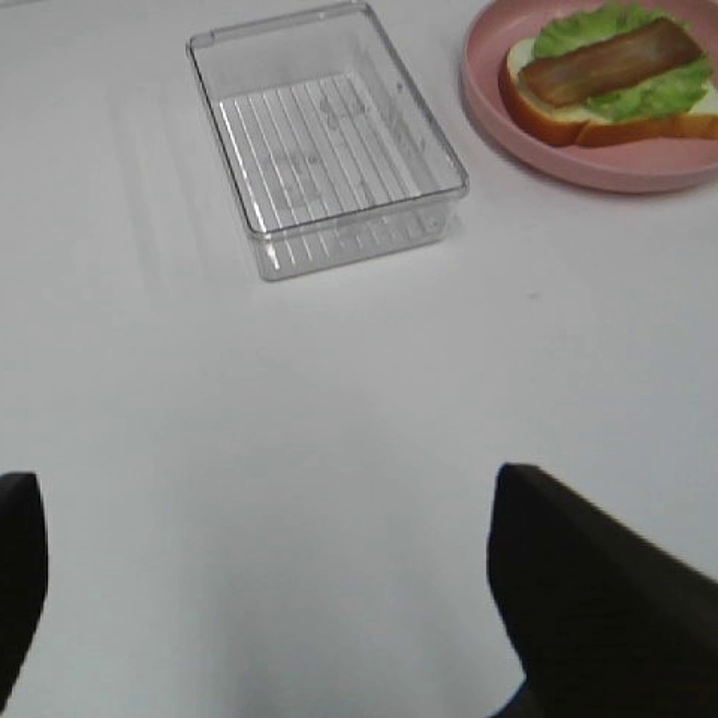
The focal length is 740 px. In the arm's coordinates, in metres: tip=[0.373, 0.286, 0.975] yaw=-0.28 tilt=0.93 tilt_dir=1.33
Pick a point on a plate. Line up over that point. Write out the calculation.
Plate: pixel (599, 165)
Going straight down, the gripper lands at: (274, 694)
Gap right in the picture ≈ 0.202 m
Gap up in the picture ≈ 0.295 m
Picture right, in the arm's axes = (cos(yaw), sin(yaw)) = (cos(-0.28), sin(-0.28)) = (0.961, -0.276)
Picture up, in the arm's axes = (-sin(yaw), cos(yaw)) = (0.276, 0.961)
Move = gap right × picture right + gap up × picture up = 0.202 × (0.961, -0.276) + 0.295 × (0.276, 0.961) = (0.276, 0.228) m
New position = tip + move = (0.373, 0.286) + (0.276, 0.228) = (0.649, 0.514) m
Distance to move = √(0.276² + 0.228²) = 0.358 m
Lined up already (within 0.02 m)? 0.358 ≥ 0.02, so no
